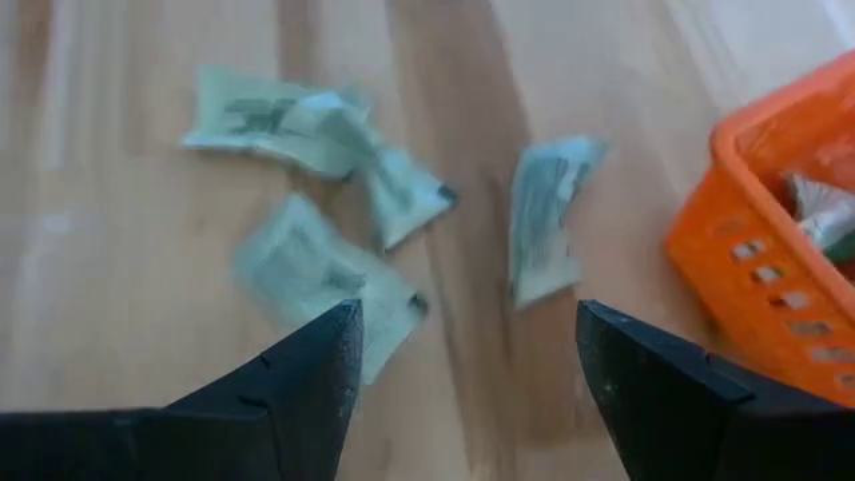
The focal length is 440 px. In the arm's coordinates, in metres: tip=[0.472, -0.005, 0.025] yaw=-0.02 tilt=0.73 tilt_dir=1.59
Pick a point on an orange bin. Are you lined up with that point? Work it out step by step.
Orange bin: pixel (776, 293)
Going straight down, the gripper lands at: (469, 334)
Offset right in the picture ~ 0.070 m
Offset up in the picture ~ 0.003 m
Picture right, in the arm's axes = (cos(yaw), sin(yaw)) = (cos(-0.02), sin(-0.02)) = (1.000, -0.020)
Picture up, in the arm's axes = (-sin(yaw), cos(yaw)) = (0.020, 1.000)
Move = offset right * picture right + offset up * picture up = 0.070 * (1.000, -0.020) + 0.003 * (0.020, 1.000) = (0.070, 0.002) m
Goal = tip + move = (0.472, -0.005) + (0.070, 0.002) = (0.542, -0.003) m
Length of the move = sqrt(0.070**2 + 0.002**2) = 0.070 m
Lined up (within 0.02 m)? 0.070 >= 0.02, so no
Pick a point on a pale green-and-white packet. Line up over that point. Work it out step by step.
Pale green-and-white packet: pixel (303, 271)
Going straight down, the gripper lands at: (469, 334)
Offset right in the picture ~ -0.051 m
Offset up in the picture ~ 0.019 m
Picture right, in the arm's axes = (cos(yaw), sin(yaw)) = (cos(-0.02), sin(-0.02)) = (1.000, -0.020)
Picture up, in the arm's axes = (-sin(yaw), cos(yaw)) = (0.020, 1.000)
Move = offset right * picture right + offset up * picture up = -0.051 * (1.000, -0.020) + 0.019 * (0.020, 1.000) = (-0.051, 0.020) m
Goal = tip + move = (0.472, -0.005) + (-0.051, 0.020) = (0.421, 0.015) m
Length of the move = sqrt((-0.051)**2 + 0.020**2) = 0.055 m
Lined up before the move (within 0.02 m)? 0.055 >= 0.02, so no
